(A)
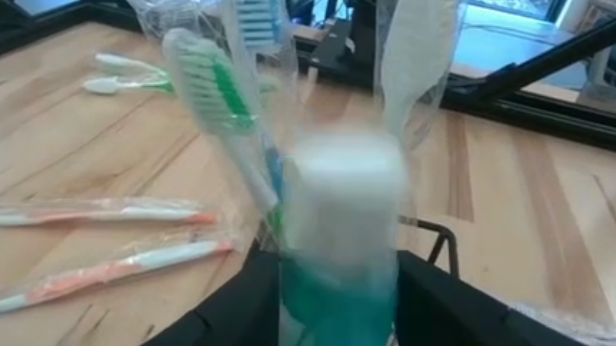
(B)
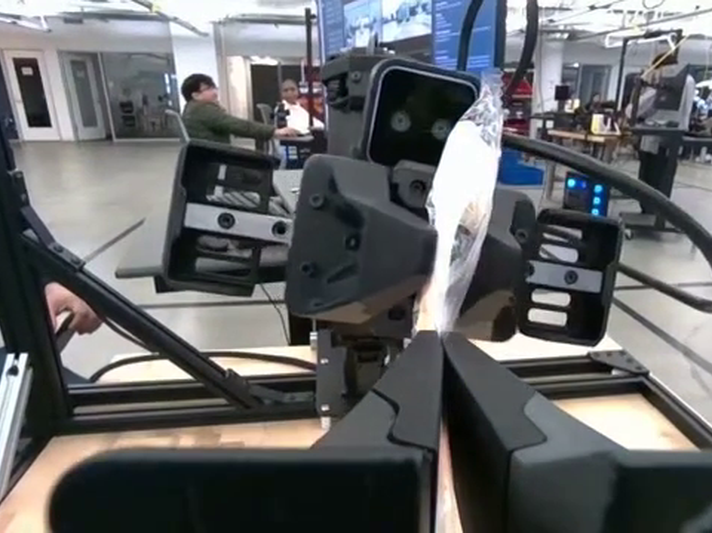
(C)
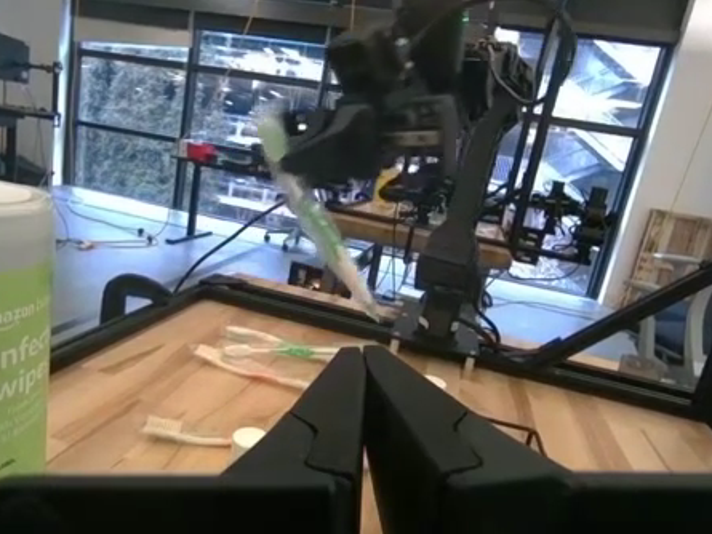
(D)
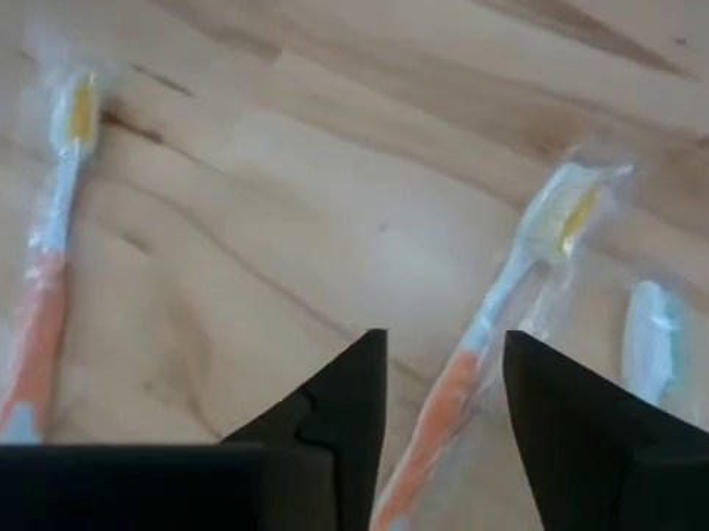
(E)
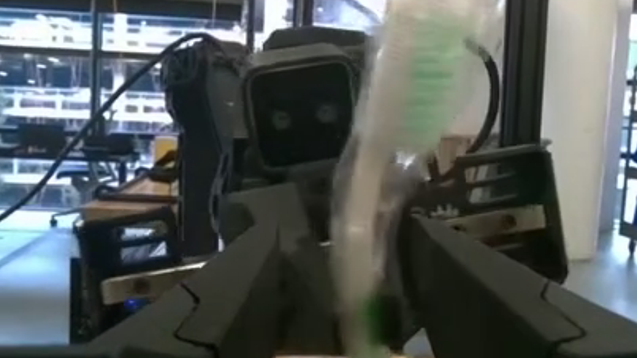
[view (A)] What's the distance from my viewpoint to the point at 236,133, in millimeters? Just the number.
119
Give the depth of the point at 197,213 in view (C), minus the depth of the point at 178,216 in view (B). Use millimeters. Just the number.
4571
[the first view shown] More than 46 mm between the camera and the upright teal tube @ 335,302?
Yes.
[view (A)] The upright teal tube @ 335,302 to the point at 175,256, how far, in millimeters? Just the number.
206
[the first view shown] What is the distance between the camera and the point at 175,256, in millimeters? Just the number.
279
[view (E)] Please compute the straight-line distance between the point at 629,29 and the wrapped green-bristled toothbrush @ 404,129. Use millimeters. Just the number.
5237
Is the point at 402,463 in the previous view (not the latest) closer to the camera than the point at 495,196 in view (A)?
Yes.
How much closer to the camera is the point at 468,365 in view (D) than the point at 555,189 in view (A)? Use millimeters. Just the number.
294
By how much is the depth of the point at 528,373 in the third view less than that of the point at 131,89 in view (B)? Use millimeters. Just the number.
4481
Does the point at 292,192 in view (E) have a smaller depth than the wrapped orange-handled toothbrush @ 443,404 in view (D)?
No.
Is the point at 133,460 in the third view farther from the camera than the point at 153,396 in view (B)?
No.
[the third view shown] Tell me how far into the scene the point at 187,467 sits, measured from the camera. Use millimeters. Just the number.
401
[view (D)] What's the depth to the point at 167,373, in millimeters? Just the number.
162
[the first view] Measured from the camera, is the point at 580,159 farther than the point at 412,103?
Yes.
